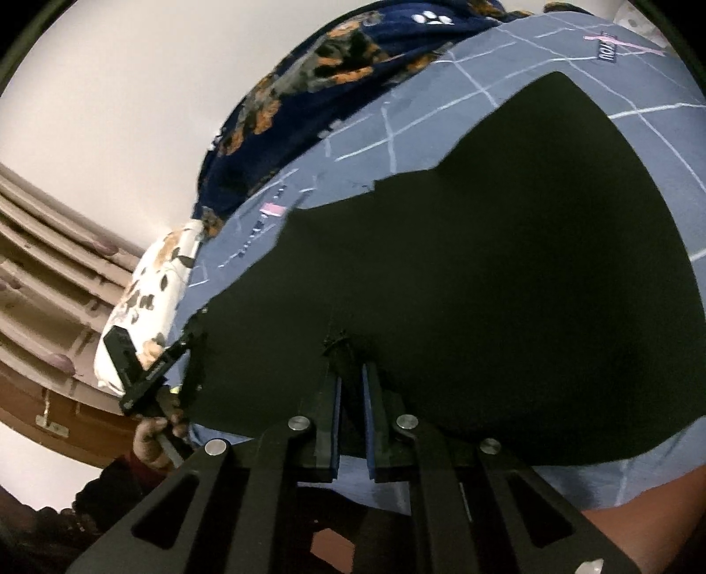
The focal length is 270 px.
Need the closer of the point at (401, 293) and the point at (205, 189) to the camera. -> The point at (401, 293)
Find the distance between the point at (387, 214) and the camera. -> 20.4 cm
i need the depth for the point at (507, 154) -> 13.6 cm
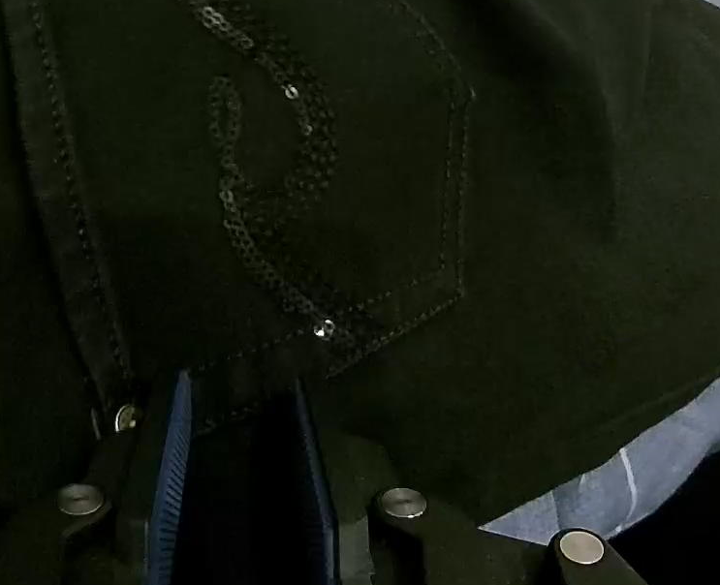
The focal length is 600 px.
Need the closer of the point at (529, 150) and the point at (272, 24) to the camera. -> The point at (272, 24)
Find the distance between the point at (230, 246) and the camera. -> 12.4 cm
i need the depth for the point at (475, 245) -> 16.3 cm
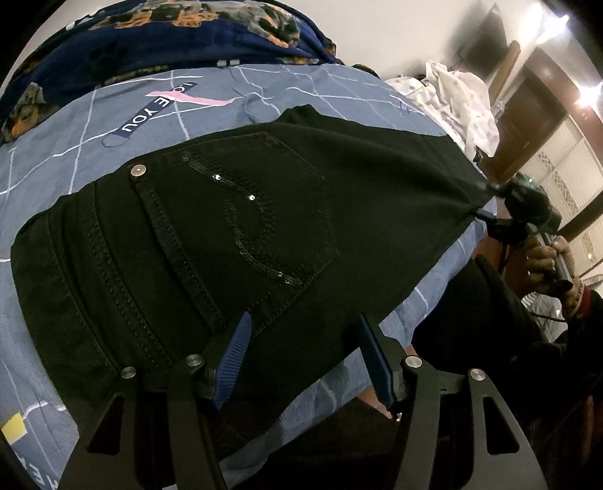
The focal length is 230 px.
Need the closer of the point at (358, 365) and the point at (297, 432) to the camera. -> The point at (297, 432)
Find the distance between the point at (193, 271) and the camera. -> 10.7 cm
i need the depth for the point at (234, 300) -> 11.3 cm
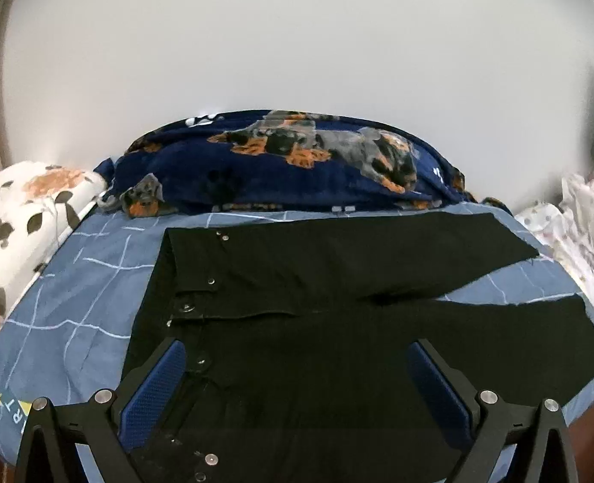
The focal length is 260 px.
Need the closer of the point at (248, 360) and the point at (148, 161) to the camera. -> The point at (248, 360)
Find the distance between the point at (238, 257) and the camera. -> 36.3 cm
i need the depth for the point at (420, 420) -> 18.2 cm
